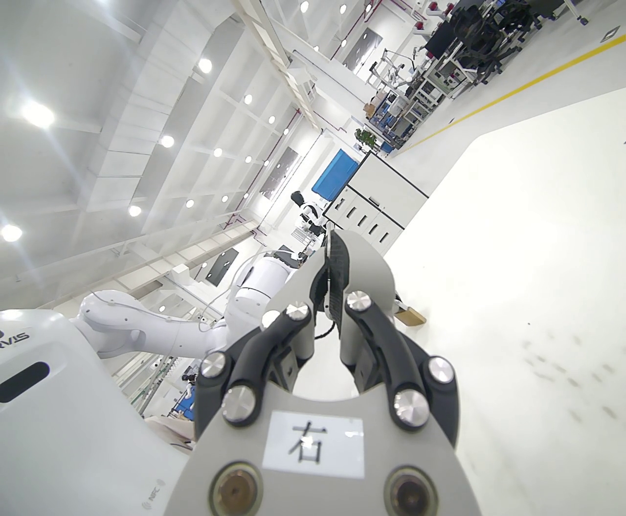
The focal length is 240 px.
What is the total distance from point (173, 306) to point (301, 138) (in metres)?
5.32

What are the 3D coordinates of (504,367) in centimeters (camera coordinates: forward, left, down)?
(20.2, -17.1, 11.0)

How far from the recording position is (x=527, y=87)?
2023mm

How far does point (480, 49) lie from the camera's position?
3.37 meters

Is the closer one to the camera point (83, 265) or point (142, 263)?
point (83, 265)

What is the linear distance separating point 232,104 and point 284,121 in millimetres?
2203

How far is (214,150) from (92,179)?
7.350ft

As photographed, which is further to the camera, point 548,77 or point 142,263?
point 142,263

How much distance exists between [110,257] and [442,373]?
5353 millimetres

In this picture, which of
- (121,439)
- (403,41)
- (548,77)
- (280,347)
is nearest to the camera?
(280,347)

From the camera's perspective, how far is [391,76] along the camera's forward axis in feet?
18.58

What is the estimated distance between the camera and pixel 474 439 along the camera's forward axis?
0.19 metres

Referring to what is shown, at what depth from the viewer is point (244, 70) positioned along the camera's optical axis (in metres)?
4.01

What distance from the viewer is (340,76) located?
497.4cm

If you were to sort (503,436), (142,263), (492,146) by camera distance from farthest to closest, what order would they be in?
(142,263)
(492,146)
(503,436)

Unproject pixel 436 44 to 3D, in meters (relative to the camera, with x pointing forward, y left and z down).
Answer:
(3.884, -2.115, -3.597)

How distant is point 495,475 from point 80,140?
4.10 meters

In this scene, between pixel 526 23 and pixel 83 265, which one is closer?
pixel 526 23

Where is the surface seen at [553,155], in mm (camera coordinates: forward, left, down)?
(294, -321, -125)

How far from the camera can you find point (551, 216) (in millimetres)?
248

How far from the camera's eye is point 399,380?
0.06 m

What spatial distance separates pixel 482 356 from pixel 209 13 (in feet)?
13.96

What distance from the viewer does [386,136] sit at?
5921mm
